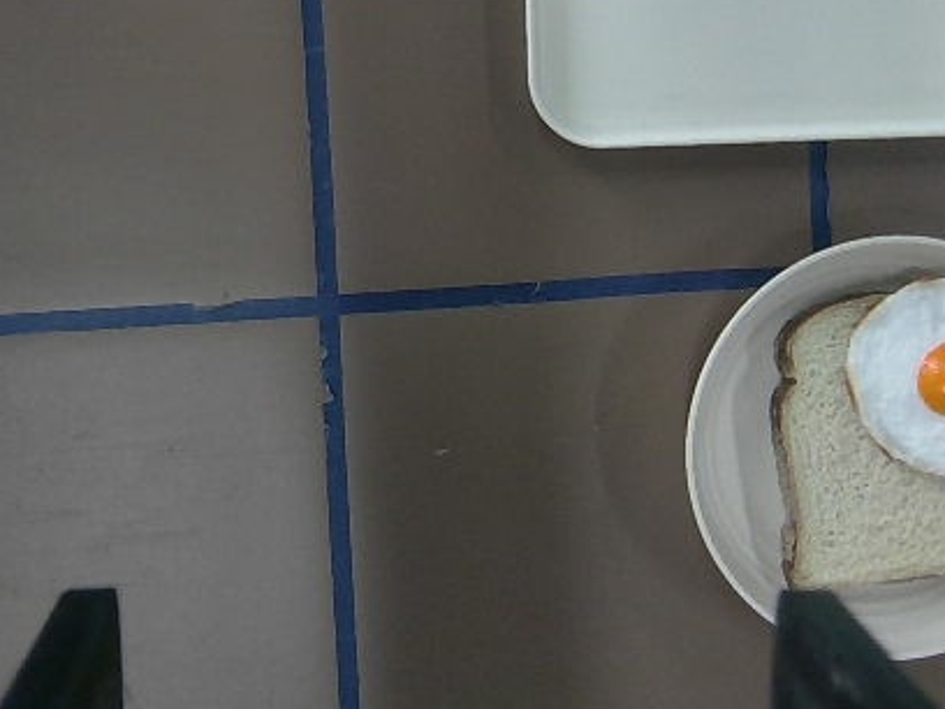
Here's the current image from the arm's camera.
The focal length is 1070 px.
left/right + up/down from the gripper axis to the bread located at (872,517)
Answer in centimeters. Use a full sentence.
It's 22.8 centimeters right and 11.6 centimeters down in the gripper's frame.
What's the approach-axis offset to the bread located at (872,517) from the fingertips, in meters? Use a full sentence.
Only counting the approach direction, the bread located at (872,517) is forward of the fingertip plane by 0.337 meters.
